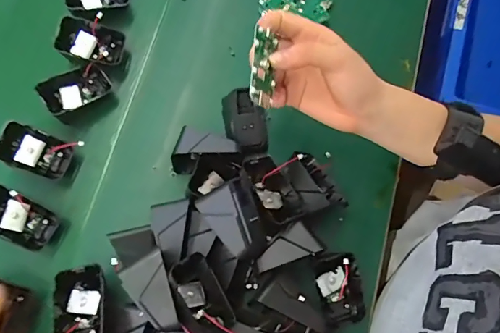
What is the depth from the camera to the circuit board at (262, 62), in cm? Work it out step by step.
Opposite edges: (266, 28), (260, 107)
Physical size across the view ≈ 6.0 cm
Apparent size = sqrt((266 - 260)^2 + (107 - 28)^2) = 79 px
Focal length ≈ 420 px
Depth = focal length * physical size / apparent size = 420 * 6.0 / 79 = 31.9 cm
